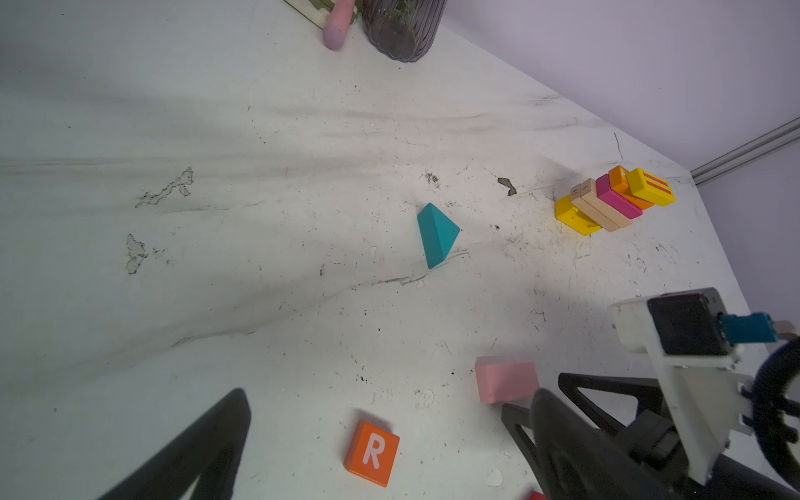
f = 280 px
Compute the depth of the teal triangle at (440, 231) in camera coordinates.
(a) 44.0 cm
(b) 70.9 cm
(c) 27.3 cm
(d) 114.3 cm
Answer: c
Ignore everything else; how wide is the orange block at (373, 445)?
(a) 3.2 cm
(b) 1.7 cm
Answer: a
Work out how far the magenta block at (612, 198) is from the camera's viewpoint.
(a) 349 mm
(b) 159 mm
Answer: a
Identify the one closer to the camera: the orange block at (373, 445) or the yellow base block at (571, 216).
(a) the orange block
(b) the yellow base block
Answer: a
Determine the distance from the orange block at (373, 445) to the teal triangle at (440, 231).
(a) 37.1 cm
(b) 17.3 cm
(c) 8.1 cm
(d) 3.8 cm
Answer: b
